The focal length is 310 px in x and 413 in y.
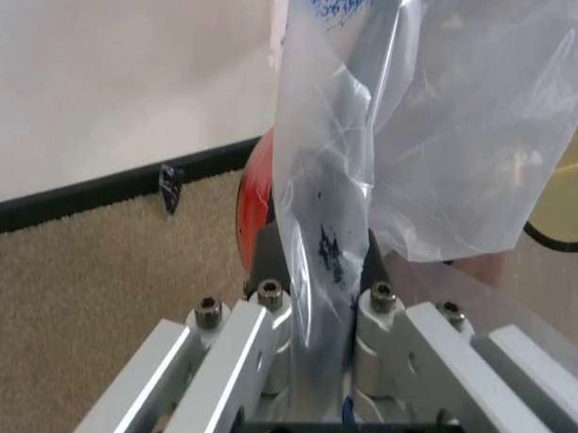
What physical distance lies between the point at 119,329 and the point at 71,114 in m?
0.224

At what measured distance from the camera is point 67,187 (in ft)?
1.495

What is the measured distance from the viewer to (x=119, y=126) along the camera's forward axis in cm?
41.8

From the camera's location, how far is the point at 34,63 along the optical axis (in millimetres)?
327

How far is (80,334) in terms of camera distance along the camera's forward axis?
0.422m

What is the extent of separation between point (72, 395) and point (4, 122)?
0.266 meters

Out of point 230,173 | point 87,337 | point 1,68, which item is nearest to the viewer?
point 1,68

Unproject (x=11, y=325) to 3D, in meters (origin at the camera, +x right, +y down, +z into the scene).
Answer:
(-0.380, 0.112, 0.413)

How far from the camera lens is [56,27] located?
1.025ft

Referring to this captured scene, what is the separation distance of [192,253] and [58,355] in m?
0.202

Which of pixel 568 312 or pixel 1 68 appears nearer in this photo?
pixel 1 68

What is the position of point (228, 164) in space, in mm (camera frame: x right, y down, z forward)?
(-106, -68, 540)

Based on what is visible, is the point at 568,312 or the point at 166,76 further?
the point at 568,312

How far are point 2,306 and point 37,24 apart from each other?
0.998ft

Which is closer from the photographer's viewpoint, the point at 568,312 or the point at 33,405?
the point at 33,405

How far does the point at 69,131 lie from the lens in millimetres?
395

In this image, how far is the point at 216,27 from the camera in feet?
1.227

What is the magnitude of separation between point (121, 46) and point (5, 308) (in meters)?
0.325

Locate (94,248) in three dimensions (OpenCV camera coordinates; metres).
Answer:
(-0.301, 0.037, 0.470)

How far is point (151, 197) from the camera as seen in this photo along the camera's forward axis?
1.679 ft

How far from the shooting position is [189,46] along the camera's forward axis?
0.377 metres

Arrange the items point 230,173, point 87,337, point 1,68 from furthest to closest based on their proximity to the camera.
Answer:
1. point 230,173
2. point 87,337
3. point 1,68

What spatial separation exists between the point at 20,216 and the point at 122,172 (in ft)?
0.509
